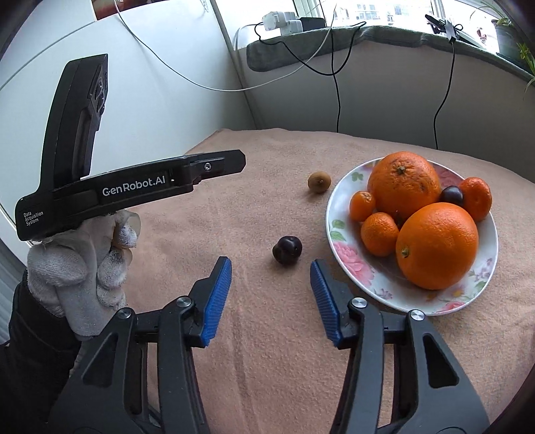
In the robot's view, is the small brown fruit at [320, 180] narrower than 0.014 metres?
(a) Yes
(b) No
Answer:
(b) No
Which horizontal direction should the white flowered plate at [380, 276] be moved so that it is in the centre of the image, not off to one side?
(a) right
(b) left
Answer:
(b) left
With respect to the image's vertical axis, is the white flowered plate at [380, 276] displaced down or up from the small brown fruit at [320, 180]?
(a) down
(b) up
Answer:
(a) down
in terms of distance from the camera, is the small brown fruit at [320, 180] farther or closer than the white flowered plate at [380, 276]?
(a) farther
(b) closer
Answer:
(a) farther
